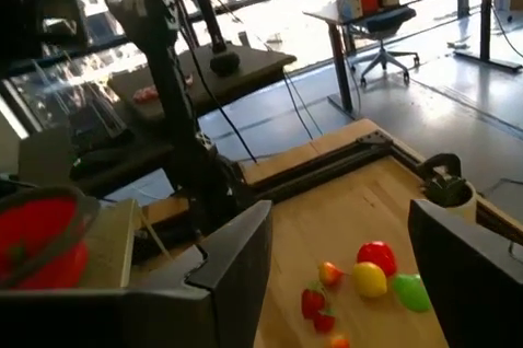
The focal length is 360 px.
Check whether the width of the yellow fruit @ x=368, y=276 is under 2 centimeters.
No

